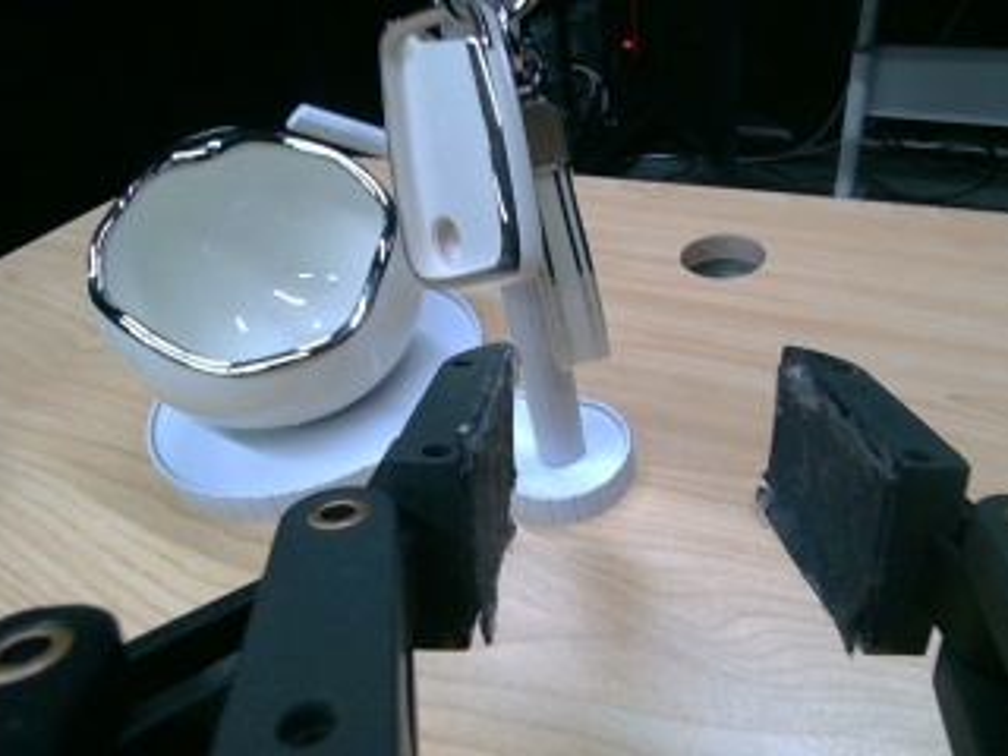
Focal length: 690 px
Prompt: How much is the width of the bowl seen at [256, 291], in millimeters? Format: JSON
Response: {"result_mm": 128}

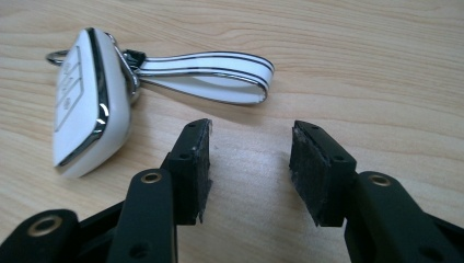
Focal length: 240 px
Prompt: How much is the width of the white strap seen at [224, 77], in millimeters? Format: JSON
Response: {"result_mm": 23}

